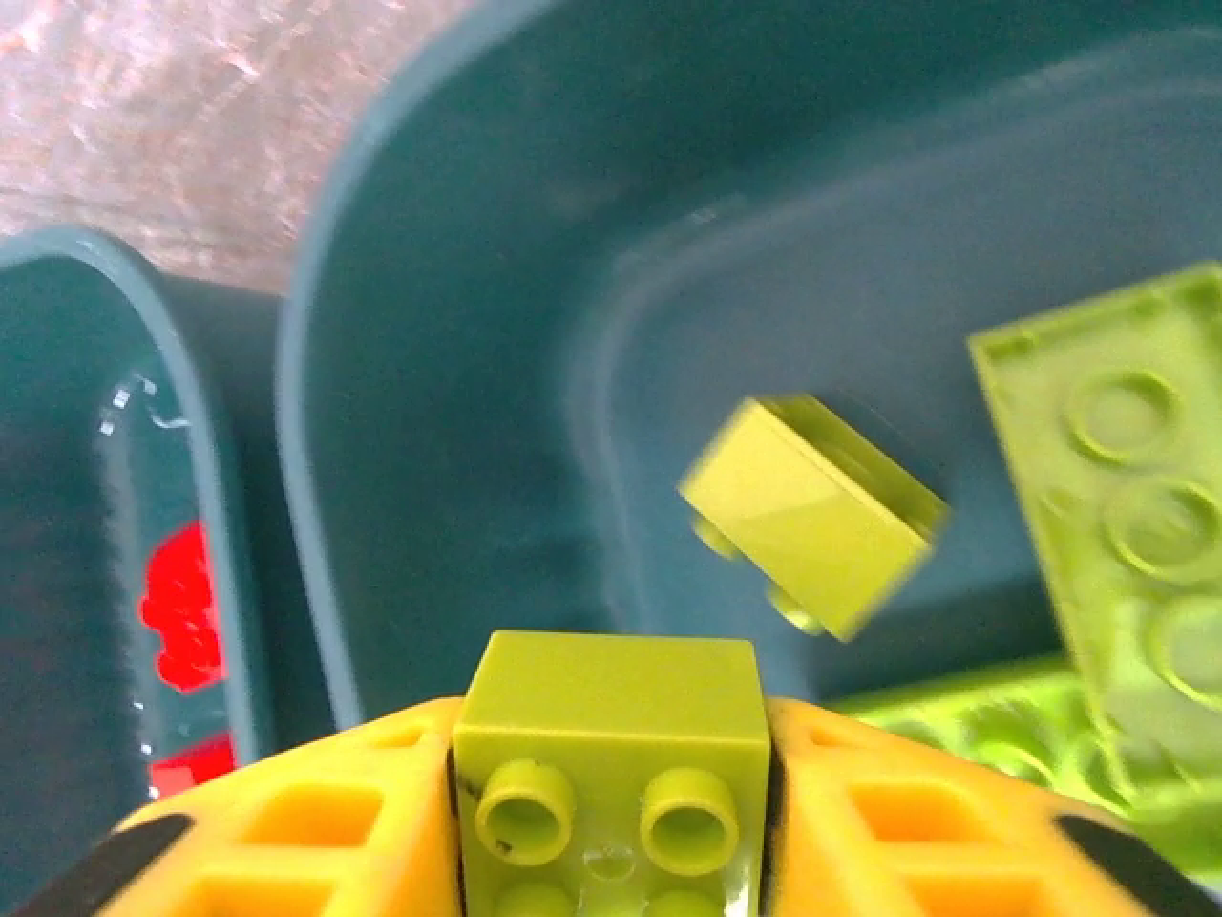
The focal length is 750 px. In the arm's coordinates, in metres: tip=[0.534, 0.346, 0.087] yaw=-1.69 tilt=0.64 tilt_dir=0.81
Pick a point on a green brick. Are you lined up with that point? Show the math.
Green brick: at (611, 719)
Spot straight below the gripper: (621, 733)
Offset right in the picture ~ 0.008 m
Offset up in the picture ~ 0.009 m
Picture right, in the arm's axes = (cos(yaw), sin(yaw)) = (cos(-1.69), sin(-1.69)) = (-0.119, -0.993)
Picture up, in the arm's axes = (-sin(yaw), cos(yaw)) = (0.993, -0.119)
Move = offset right * picture right + offset up * picture up = 0.008 * (-0.119, -0.993) + 0.009 * (0.993, -0.119) = (0.008, -0.009) m
Target = tip + move = (0.534, 0.346) + (0.008, -0.009) = (0.542, 0.337) m
Length of the move = sqrt(0.008**2 + (-0.009)**2) = 0.012 m
Lined up (within 0.02 m)? 0.012 < 0.02, so yes
